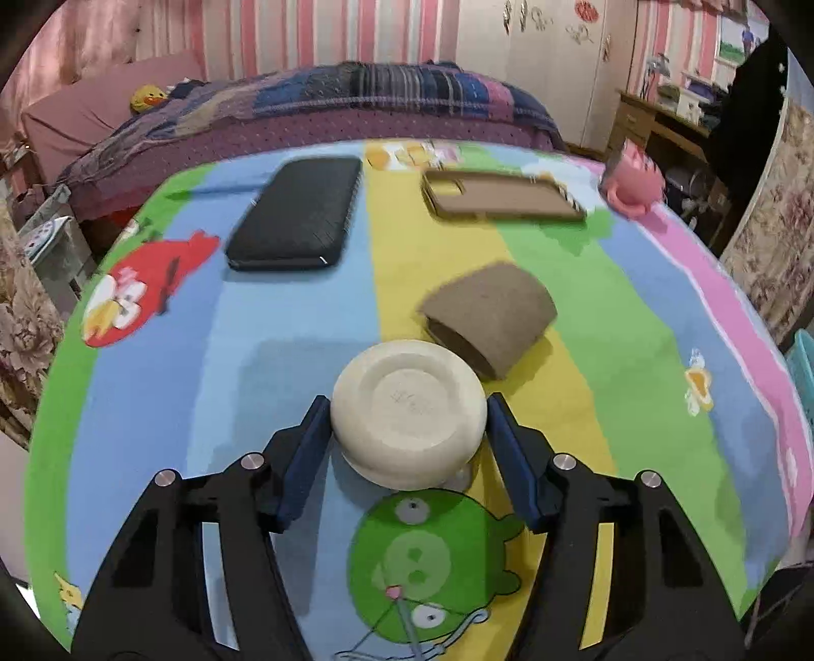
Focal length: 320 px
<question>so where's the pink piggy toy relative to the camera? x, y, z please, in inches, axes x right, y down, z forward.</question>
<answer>(10.0, -6.2, 10.4)</answer>
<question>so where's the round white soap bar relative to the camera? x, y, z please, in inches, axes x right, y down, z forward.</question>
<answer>(0.0, 1.1, 4.2)</answer>
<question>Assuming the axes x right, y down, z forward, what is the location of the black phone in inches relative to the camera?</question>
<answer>(-2.9, -2.5, 7.6)</answer>
